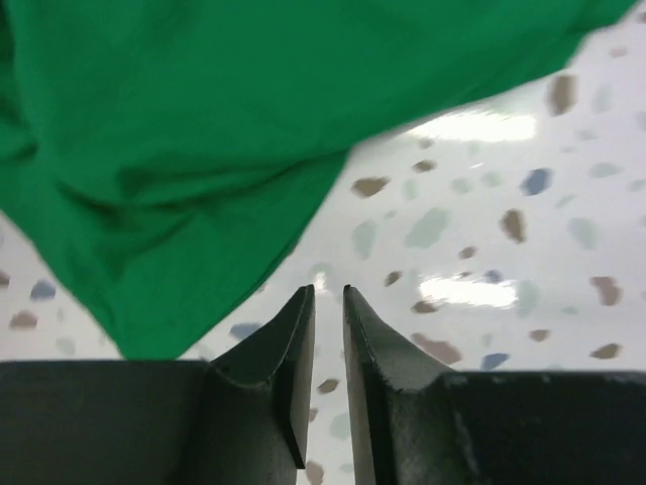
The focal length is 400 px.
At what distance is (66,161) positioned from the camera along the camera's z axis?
0.706 feet

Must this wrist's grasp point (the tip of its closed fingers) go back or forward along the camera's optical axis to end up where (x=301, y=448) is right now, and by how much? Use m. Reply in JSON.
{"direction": "back", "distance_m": 0.060}

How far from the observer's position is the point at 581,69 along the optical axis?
20.2cm

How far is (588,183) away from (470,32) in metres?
0.101

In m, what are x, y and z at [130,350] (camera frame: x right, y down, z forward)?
(-0.129, 0.065, 0.254)

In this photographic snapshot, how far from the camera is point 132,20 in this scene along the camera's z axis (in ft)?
0.716

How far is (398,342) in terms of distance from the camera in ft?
0.306

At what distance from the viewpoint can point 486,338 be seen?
229mm

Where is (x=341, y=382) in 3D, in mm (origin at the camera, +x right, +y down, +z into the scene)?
(6, 82, 242)

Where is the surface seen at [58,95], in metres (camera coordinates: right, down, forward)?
(-0.153, -0.086, 0.220)

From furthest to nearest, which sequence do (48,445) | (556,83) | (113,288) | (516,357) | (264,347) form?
(113,288) → (516,357) → (556,83) → (264,347) → (48,445)

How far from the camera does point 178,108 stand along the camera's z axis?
0.218 metres

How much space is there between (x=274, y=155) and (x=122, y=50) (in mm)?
107

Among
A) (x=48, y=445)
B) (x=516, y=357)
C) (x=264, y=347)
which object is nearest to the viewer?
(x=48, y=445)

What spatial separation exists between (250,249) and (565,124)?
0.186m

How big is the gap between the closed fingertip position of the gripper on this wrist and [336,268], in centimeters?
8.3

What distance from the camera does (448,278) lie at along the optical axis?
0.741 feet

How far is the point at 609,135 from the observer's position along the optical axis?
0.675 ft

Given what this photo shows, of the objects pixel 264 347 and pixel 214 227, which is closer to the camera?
pixel 264 347

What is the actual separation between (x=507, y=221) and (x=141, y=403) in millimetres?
219

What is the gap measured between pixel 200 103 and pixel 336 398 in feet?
0.624

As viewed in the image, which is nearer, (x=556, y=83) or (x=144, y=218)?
(x=556, y=83)

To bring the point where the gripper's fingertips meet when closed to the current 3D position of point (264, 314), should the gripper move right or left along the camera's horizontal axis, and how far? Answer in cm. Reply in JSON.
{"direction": "left", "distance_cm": 3.9}

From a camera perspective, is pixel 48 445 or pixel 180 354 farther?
pixel 180 354

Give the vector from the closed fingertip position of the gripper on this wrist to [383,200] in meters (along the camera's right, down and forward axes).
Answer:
(0.031, -0.045, 0.074)

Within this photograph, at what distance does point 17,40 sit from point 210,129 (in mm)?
128

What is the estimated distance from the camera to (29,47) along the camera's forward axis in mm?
225
